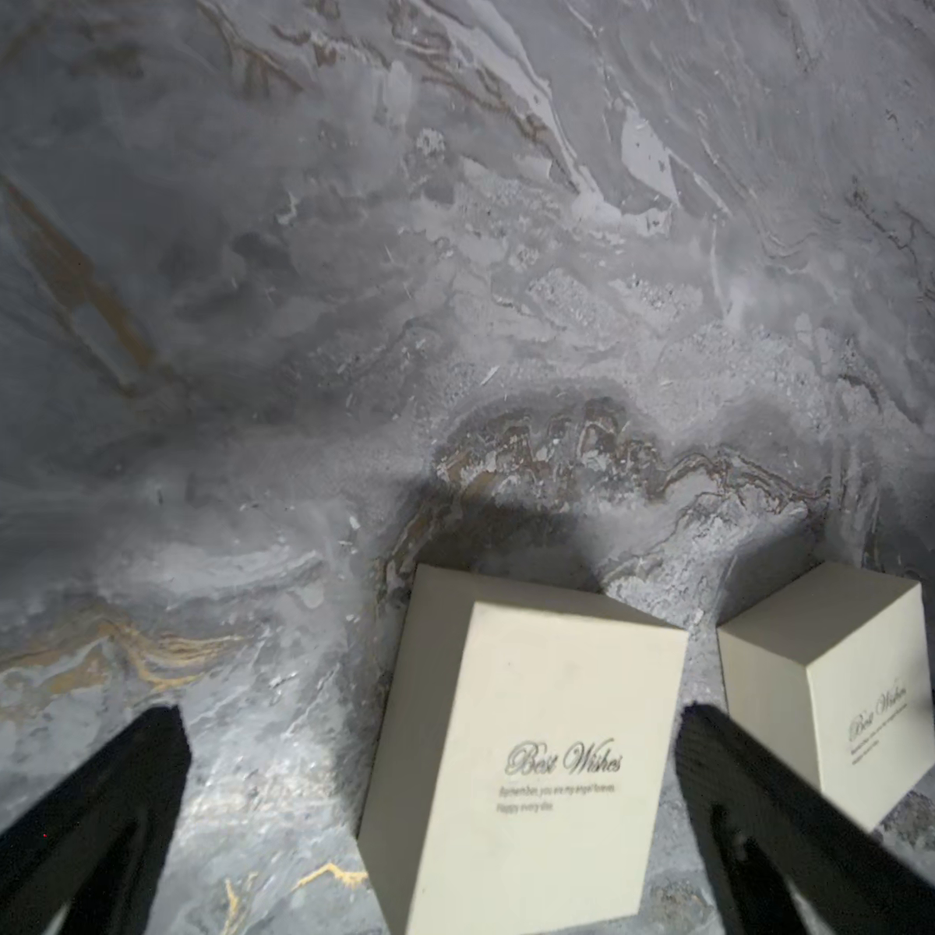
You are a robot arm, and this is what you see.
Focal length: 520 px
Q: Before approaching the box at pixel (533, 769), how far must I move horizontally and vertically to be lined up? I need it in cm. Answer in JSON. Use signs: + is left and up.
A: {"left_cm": -2.5, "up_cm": -4.4}
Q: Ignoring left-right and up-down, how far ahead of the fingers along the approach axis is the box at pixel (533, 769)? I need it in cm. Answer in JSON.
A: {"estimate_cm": 2.3}
